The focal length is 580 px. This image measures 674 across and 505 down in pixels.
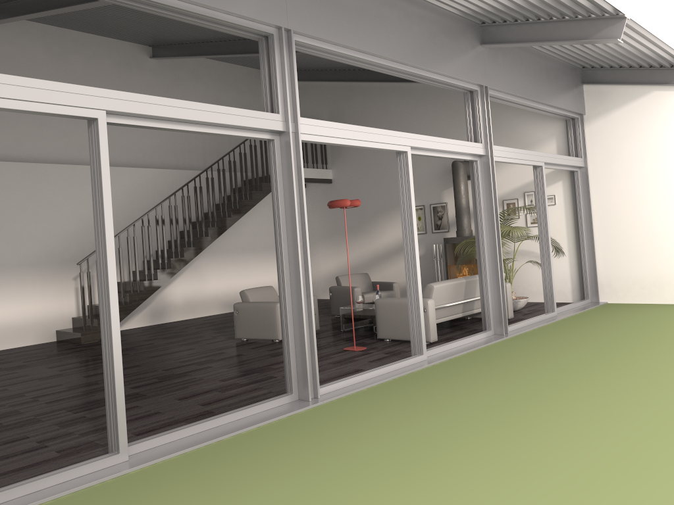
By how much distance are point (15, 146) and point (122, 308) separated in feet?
12.0

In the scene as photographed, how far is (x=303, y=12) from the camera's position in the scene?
495cm

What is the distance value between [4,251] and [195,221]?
11.4 feet

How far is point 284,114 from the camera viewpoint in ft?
15.7

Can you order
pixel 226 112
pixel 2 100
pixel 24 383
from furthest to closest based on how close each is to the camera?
pixel 24 383, pixel 226 112, pixel 2 100

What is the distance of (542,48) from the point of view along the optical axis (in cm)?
833

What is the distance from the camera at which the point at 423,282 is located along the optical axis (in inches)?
465

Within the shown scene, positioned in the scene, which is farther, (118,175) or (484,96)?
(118,175)

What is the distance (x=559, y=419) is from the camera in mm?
3852

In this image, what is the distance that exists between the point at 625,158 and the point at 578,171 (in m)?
0.71

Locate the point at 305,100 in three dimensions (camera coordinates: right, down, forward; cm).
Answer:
(-75, -310, 1401)

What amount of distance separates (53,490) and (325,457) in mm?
1527

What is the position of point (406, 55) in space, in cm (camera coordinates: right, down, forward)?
(71, -179, 599)

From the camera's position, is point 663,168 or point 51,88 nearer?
point 51,88

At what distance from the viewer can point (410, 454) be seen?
11.2ft

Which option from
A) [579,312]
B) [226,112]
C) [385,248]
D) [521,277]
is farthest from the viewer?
[385,248]

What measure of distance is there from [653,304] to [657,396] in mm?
5292

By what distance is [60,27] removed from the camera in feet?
36.8

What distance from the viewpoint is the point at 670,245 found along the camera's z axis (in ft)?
28.6

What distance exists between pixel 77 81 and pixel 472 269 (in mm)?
8393

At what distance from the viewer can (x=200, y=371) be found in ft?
20.8

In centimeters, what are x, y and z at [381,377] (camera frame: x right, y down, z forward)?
(41, 135, 533)

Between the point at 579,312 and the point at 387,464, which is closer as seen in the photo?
the point at 387,464
